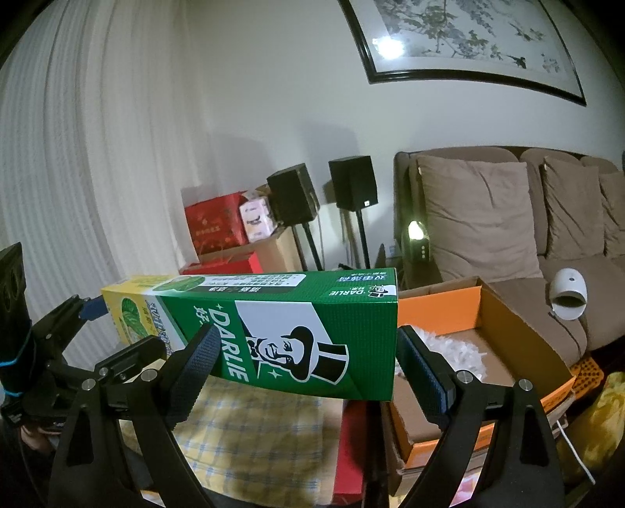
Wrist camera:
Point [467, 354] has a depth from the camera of 261 millimeters.
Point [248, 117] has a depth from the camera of 1090 millimeters.
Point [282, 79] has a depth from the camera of 973 millimeters.
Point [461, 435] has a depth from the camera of 43 millimeters.
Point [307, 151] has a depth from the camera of 1118 millimeters.
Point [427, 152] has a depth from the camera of 876 millimeters.
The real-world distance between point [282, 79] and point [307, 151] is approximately 429 millimeters.
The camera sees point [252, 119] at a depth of 1091 millimeters.
